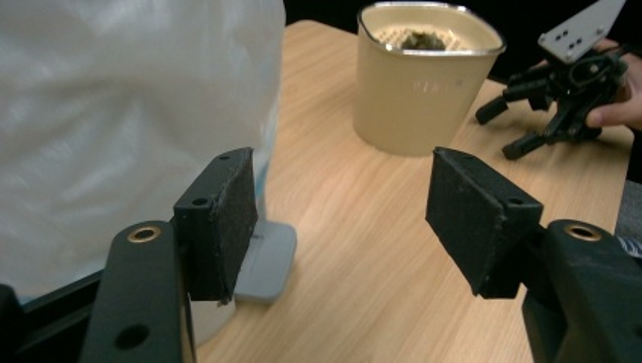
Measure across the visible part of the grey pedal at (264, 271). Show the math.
Real size ≈ 6.8 cm
Endpoints: (255, 300), (281, 222)
Size in the image = √((281 − 255)² + (300 − 222)²) = 82 px
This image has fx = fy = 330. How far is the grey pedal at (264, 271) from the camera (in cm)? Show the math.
Depth = focal length × real size ÷ size in the image = 330 × 6.8 ÷ 82 = 27.4 cm
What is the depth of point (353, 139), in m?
0.418
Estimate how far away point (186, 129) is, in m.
0.118
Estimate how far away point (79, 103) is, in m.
0.090
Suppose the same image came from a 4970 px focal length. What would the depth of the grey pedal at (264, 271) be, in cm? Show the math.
Depth = focal length × real size ÷ size in the image = 4970 × 6.8 ÷ 82 = 412.1 cm
